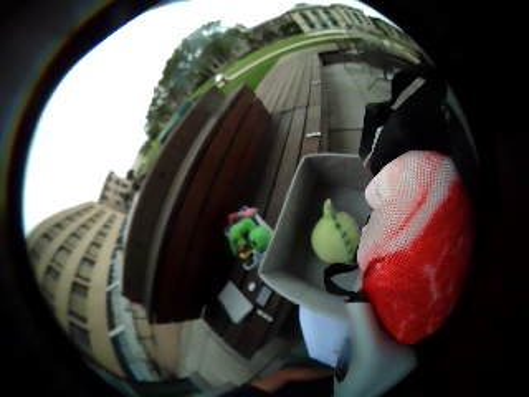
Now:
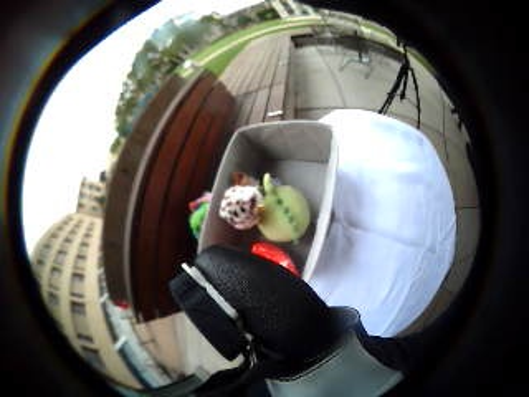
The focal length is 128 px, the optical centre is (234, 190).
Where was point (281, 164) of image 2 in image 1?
[336, 190]
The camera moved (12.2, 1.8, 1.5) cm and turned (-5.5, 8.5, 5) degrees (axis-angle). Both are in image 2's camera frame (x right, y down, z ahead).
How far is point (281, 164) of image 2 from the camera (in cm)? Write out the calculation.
In image 1: (336, 190)
Lens distortion: too large to triangulate
Depth by eye ≈ 38.4 cm
